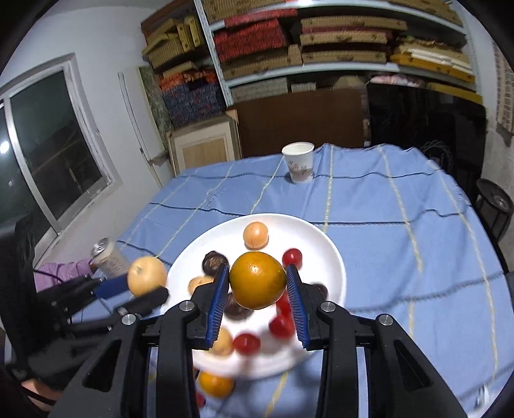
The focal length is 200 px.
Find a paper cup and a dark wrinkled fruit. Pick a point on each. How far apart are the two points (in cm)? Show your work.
Paper cup: pixel (297, 153), depth: about 40.8 cm
Dark wrinkled fruit: pixel (213, 258), depth: about 29.4 cm
Difference in the image plane: about 25.6 cm
Depth difference = 40.8 - 29.4 = 11.4 cm
Straight-line distance = sqrt(difference in the image plane^2 + depth difference^2) = sqrt(25.6^2 + 11.4^2) = 28.0 cm
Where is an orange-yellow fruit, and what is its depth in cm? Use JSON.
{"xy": [257, 277], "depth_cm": 11.4}
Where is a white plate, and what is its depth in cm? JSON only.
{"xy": [323, 266], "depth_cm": 24.9}
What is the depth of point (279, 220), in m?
0.324
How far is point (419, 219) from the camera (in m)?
0.266
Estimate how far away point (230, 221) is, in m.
0.348
